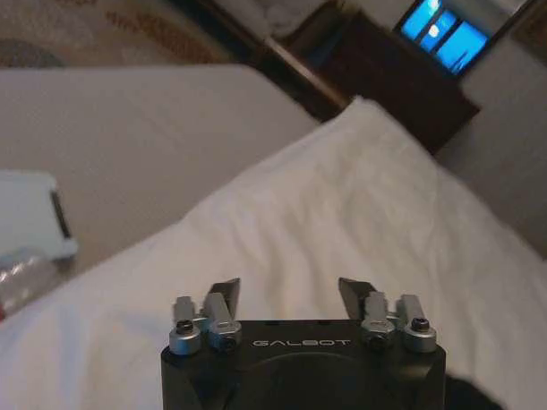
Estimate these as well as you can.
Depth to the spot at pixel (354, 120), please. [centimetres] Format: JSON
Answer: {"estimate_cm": 115.2}
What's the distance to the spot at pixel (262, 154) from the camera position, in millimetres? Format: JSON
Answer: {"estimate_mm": 963}
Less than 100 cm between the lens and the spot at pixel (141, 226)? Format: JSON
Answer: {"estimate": true}
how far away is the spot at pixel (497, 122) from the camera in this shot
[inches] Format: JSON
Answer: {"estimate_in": 116.4}
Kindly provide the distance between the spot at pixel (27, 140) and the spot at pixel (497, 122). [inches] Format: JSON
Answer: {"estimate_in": 132.4}
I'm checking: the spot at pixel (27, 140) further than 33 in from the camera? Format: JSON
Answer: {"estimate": false}
